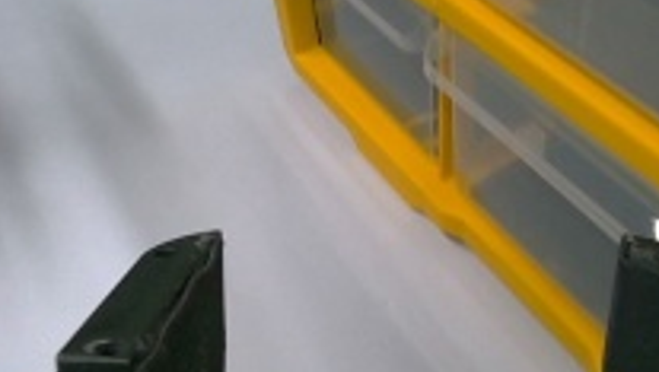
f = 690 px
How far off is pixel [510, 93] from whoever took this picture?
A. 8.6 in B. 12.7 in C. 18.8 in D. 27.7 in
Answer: A. 8.6 in
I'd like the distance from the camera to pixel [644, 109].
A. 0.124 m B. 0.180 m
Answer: B. 0.180 m
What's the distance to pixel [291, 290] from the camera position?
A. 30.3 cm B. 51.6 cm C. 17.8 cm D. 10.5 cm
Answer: A. 30.3 cm
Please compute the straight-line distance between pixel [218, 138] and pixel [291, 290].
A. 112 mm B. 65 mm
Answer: A. 112 mm
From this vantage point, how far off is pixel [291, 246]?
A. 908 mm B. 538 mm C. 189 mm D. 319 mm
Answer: D. 319 mm
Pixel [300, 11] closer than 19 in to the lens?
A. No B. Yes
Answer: B. Yes
